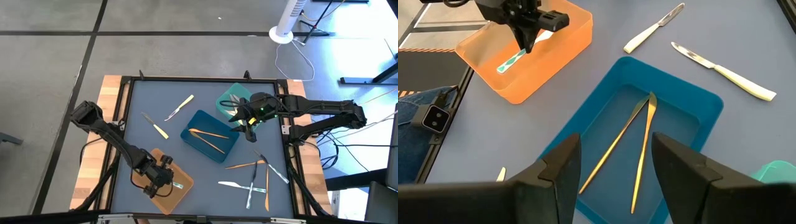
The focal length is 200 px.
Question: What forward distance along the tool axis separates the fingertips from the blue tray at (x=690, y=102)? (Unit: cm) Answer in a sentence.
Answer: The forward offset of the blue tray at (x=690, y=102) from the gripper's fingertips along the approach axis is 23.8 centimeters.

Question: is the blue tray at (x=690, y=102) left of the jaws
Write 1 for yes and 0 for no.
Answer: 0

